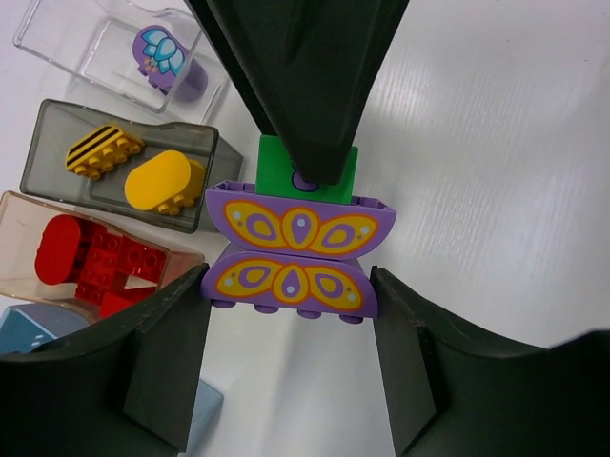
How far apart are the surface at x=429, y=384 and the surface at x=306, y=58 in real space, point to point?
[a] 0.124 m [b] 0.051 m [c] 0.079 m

[c]

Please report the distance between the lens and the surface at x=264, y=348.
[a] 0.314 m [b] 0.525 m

[a]

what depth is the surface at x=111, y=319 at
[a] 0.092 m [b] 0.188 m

[a]

